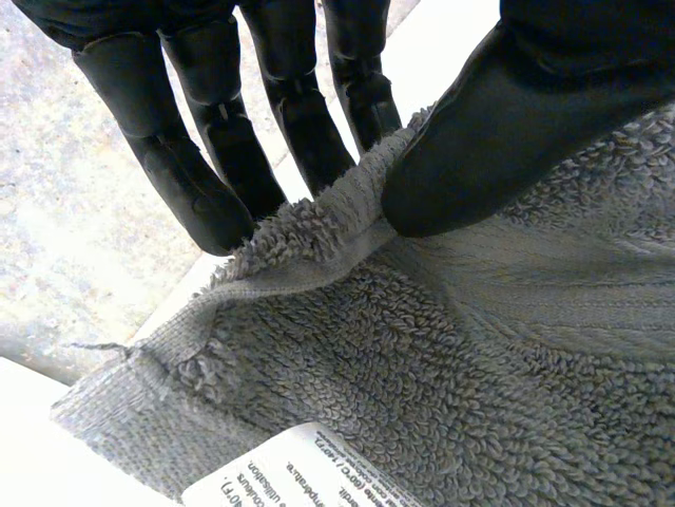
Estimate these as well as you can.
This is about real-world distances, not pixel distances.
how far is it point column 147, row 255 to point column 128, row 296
Straight line: 5.8 cm.

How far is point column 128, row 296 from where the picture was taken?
Around 51.4 cm.

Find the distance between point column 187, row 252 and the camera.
Roughly 52.9 cm.

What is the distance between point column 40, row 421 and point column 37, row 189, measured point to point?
Close to 24.5 cm.

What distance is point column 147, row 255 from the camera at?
Looks like 51.0 cm.

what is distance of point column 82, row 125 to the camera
Maybe 44.7 cm.

